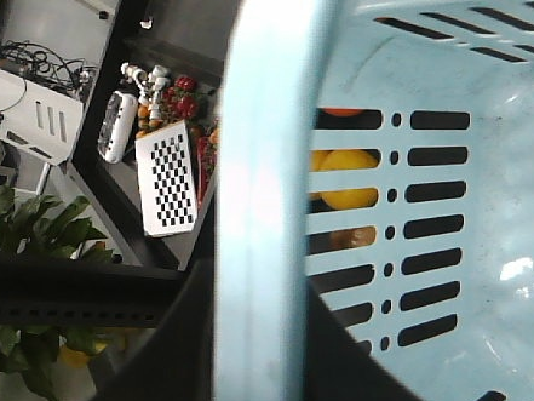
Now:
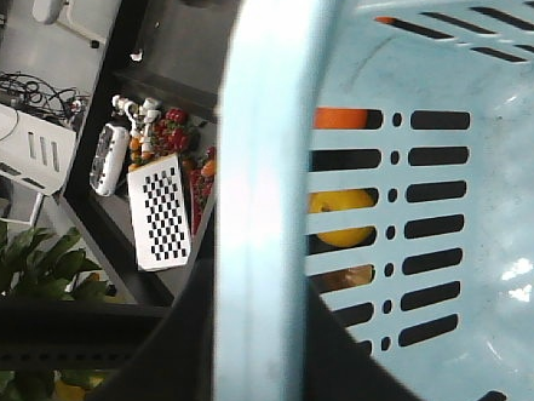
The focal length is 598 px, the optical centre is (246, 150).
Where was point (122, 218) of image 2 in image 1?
[130, 185]
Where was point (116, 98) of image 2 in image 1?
[125, 66]
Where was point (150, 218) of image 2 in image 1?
[157, 185]
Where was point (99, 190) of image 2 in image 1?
[107, 157]
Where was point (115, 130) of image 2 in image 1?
[124, 97]
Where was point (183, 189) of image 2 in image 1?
[191, 156]
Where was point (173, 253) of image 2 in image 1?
[180, 219]
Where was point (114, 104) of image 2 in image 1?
[123, 72]
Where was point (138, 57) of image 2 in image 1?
[148, 25]
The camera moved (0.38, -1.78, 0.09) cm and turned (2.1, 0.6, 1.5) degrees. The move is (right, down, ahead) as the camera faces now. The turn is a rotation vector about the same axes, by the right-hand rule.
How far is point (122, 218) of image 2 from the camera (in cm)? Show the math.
Same point in image 1: (130, 185)
Lens distortion: small
Without the rotation = (130, 185) rotated by (-2.1, -0.6, -1.5) degrees = (124, 210)
Parallax in y = 210 - 218 = -8 px, too small to triangulate
Depth: about 137.2 cm
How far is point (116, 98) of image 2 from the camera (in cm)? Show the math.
Same point in image 1: (125, 66)
Lens distortion: small
Without the rotation = (125, 66) rotated by (-2.1, -0.6, -1.5) degrees = (117, 91)
Parallax in y = 91 - 98 = -7 px, too small to triangulate
Depth: about 146.4 cm
